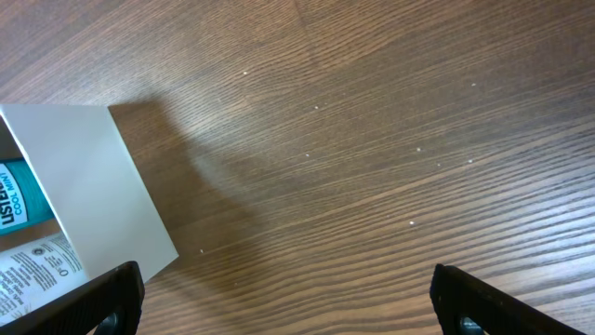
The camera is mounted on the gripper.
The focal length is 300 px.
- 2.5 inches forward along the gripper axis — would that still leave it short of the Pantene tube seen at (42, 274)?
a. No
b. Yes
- b
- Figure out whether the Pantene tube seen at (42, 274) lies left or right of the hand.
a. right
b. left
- b
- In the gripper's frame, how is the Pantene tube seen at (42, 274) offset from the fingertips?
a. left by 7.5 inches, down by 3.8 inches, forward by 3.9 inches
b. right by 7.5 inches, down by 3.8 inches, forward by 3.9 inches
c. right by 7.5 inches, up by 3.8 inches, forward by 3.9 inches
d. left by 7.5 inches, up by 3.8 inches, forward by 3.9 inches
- a
